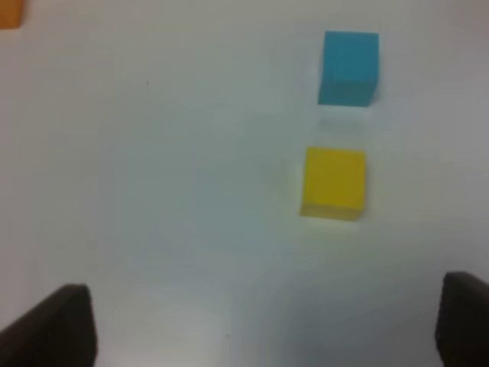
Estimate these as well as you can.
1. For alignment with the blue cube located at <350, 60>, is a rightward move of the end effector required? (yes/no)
Yes.
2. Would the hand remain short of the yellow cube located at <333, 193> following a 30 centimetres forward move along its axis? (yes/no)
No.
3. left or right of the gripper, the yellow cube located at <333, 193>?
Right, as far as I can tell.
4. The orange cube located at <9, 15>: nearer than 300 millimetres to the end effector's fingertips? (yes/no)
No.
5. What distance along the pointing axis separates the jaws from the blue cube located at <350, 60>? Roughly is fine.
24 centimetres.
